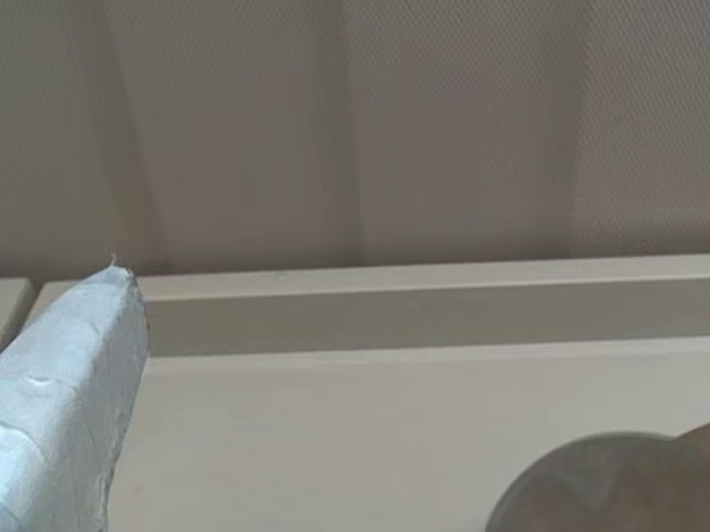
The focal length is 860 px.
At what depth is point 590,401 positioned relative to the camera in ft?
1.017

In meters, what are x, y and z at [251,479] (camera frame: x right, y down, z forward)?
(-0.037, 0.074, 0.295)

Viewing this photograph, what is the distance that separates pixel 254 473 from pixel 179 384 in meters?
0.062

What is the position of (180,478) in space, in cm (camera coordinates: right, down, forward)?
(-6.1, 7.4, 29.8)

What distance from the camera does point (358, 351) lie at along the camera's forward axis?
1.147 feet

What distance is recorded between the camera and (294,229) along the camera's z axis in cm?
38.1

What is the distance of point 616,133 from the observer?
0.346 m

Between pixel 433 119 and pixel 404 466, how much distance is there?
0.460 ft

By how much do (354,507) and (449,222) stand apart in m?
0.142

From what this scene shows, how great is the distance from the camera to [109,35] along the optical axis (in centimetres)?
34.0

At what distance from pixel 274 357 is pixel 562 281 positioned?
0.120m

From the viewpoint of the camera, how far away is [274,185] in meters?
0.370

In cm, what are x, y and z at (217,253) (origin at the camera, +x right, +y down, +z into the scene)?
(-6.1, -0.5, 38.8)

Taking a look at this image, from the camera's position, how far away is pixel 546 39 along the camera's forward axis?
0.328m

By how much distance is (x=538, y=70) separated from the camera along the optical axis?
13.19 inches

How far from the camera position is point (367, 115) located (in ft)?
1.151

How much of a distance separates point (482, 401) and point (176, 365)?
12.6 cm

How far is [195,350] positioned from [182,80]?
0.108 metres
